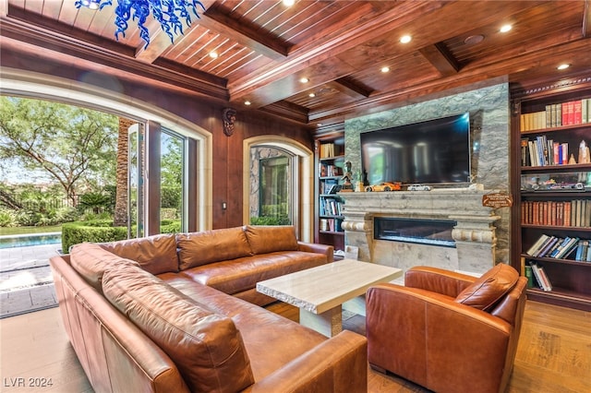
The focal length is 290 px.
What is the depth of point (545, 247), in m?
3.324
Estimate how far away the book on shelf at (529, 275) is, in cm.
345.3
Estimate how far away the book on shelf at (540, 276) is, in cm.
332.8
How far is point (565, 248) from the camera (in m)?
3.203
